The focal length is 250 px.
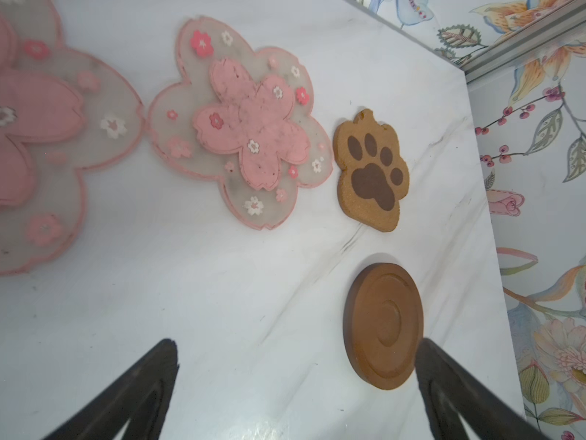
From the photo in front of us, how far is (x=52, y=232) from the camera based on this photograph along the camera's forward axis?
5.06 inches

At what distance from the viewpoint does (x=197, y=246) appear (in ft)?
0.547

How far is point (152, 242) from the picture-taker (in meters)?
0.153

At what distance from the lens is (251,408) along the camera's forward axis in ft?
0.569

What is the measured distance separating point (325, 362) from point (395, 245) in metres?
0.142

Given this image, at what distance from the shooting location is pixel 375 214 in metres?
0.259

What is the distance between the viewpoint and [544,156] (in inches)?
16.59

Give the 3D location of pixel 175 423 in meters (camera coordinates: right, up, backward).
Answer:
(-0.069, -0.112, -0.149)

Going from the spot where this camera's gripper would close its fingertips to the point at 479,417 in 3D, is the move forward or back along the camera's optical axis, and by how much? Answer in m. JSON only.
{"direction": "back", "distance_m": 0.031}

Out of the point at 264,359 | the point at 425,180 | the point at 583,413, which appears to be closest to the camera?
the point at 264,359

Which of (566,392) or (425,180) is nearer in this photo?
(425,180)

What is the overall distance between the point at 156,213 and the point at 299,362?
14.7cm

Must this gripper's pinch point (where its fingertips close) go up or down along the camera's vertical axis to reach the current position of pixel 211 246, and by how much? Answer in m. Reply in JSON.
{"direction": "up", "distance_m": 0.032}

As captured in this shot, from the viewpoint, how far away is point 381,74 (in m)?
0.306

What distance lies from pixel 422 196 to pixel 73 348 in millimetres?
354

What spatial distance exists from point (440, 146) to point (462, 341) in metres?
0.259

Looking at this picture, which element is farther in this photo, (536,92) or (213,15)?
(536,92)

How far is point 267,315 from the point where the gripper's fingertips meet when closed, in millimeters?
96

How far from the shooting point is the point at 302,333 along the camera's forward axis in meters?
0.202

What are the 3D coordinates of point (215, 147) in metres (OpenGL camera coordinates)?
(-0.056, 0.050, -0.179)

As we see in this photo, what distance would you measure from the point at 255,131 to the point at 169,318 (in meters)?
0.139

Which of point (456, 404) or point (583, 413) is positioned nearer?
point (456, 404)

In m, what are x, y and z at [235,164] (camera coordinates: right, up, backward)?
(-0.043, 0.040, -0.186)

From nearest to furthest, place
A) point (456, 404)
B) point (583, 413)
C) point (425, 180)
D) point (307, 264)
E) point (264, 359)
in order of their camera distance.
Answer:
point (456, 404) → point (264, 359) → point (307, 264) → point (425, 180) → point (583, 413)

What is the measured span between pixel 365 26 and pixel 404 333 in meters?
0.337

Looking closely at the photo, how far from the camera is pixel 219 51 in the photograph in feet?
0.621

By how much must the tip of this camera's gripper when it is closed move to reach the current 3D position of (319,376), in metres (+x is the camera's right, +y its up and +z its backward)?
(0.022, -0.071, -0.111)
